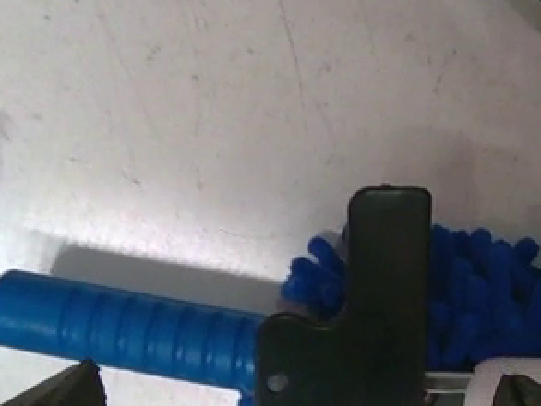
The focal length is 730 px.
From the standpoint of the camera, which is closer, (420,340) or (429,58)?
(420,340)

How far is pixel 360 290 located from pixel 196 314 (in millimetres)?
56

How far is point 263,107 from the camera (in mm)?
227

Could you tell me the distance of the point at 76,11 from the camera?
9.32 inches

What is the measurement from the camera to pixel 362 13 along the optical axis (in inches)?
8.55

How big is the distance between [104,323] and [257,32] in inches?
3.83

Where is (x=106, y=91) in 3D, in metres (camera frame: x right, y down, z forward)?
(-0.051, -0.034, 0.238)

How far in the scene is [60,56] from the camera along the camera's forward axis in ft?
0.787

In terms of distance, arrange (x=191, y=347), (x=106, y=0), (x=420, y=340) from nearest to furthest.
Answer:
(x=420, y=340), (x=191, y=347), (x=106, y=0)

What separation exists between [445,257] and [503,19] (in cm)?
6.9

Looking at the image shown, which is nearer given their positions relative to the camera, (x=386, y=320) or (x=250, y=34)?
(x=386, y=320)

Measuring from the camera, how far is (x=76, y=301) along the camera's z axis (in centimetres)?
22.0

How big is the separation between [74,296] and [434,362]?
0.109 metres

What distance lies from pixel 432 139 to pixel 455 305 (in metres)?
0.052

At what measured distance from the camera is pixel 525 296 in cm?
19.5

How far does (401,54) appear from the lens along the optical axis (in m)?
0.216

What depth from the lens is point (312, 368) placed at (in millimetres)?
183

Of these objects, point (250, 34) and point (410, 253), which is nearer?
point (410, 253)

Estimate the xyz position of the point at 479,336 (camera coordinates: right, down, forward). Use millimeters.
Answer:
(55, 35, 187)

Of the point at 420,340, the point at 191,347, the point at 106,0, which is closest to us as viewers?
the point at 420,340

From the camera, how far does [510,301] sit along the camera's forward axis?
0.190m

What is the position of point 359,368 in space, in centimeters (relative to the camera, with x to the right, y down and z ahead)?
(2.3, 4.2, 18.3)
